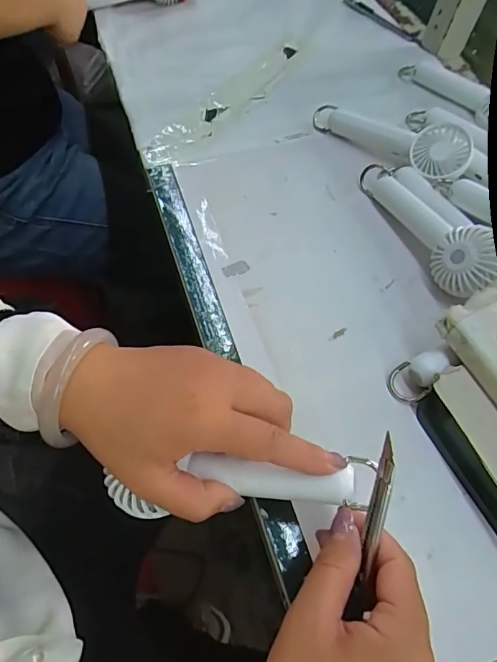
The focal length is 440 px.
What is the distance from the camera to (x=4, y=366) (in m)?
0.238

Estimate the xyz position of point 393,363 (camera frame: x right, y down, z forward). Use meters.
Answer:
(0.112, 0.025, 0.343)

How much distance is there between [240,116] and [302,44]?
0.583 ft

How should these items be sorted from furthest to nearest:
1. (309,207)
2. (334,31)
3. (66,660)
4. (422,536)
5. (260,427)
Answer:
(334,31) > (309,207) > (422,536) > (66,660) > (260,427)

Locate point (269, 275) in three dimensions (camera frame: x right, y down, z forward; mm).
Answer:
(18, -48, 381)

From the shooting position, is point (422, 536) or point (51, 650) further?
point (422, 536)

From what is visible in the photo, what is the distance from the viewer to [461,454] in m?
0.299

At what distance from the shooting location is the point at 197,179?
1.429 feet

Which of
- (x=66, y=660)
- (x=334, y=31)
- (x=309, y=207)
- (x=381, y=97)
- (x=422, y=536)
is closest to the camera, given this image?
(x=66, y=660)

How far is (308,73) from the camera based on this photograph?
0.550 m

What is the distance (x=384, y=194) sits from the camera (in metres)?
0.435

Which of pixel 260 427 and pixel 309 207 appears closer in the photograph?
pixel 260 427

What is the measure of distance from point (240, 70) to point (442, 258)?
1.151 feet

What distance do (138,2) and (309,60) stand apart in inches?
9.64

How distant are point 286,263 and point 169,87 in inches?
10.80

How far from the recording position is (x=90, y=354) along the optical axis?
0.247 meters

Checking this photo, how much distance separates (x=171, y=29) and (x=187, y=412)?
1.858ft

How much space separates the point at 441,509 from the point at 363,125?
38.3 cm

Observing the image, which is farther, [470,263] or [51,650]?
[470,263]

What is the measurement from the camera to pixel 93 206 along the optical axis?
0.651 m

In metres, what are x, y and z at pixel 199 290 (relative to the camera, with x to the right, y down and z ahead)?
(-0.041, -0.034, 0.368)

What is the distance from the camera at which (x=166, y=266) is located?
74.2 centimetres

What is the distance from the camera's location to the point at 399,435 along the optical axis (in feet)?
1.051
